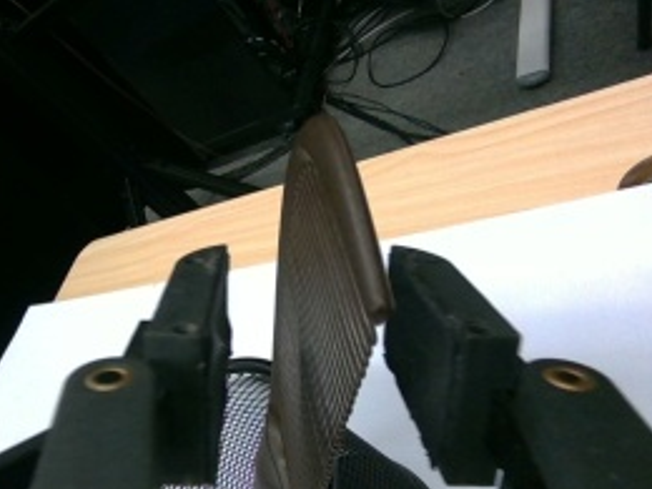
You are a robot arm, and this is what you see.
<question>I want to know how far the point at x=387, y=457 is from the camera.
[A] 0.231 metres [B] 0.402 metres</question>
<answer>A</answer>
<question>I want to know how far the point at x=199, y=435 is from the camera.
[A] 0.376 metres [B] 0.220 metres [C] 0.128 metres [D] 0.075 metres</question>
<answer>D</answer>
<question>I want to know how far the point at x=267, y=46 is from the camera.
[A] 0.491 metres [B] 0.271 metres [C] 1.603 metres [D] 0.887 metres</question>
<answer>C</answer>
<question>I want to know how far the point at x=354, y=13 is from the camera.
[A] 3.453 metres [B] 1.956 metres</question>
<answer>B</answer>
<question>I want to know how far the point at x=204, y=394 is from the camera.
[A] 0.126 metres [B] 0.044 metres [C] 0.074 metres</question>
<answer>C</answer>
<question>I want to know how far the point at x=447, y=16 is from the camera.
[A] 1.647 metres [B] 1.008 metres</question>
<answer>A</answer>
